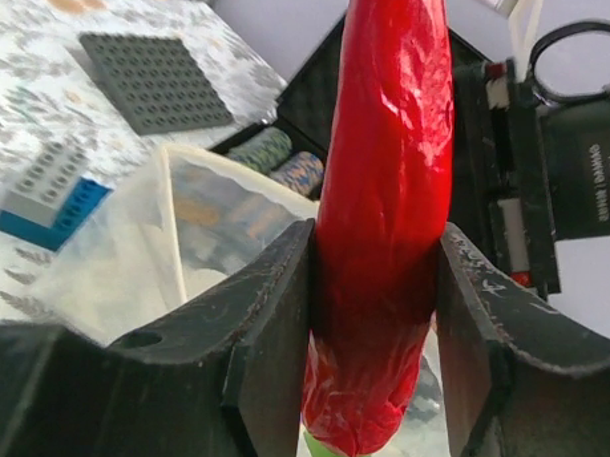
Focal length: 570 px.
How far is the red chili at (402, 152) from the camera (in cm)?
12.2
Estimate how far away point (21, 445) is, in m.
0.034
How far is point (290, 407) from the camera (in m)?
0.107
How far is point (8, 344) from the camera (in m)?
0.034
